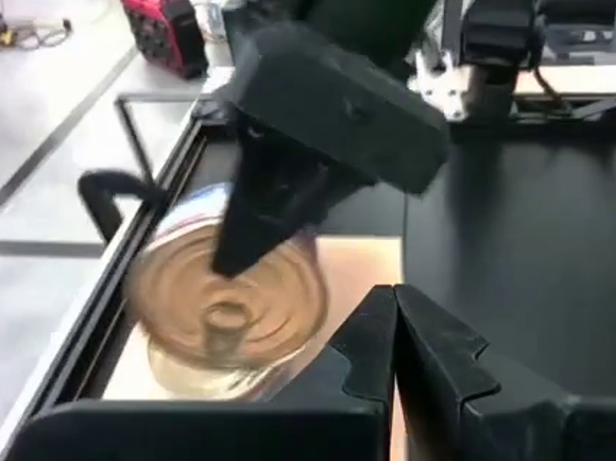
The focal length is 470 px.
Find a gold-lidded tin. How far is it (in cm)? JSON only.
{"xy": [227, 325], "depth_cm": 20.5}
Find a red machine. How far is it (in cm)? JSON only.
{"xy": [159, 12], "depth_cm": 237.1}
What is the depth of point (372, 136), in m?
0.101
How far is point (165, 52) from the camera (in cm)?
256.4
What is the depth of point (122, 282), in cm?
42.0
